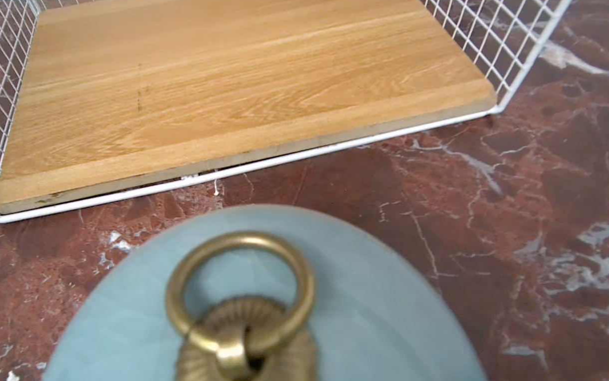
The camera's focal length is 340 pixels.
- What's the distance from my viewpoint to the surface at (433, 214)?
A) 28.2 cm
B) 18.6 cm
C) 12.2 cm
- B
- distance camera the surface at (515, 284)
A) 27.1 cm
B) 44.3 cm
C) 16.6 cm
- C
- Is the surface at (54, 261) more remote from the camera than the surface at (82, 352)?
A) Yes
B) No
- A
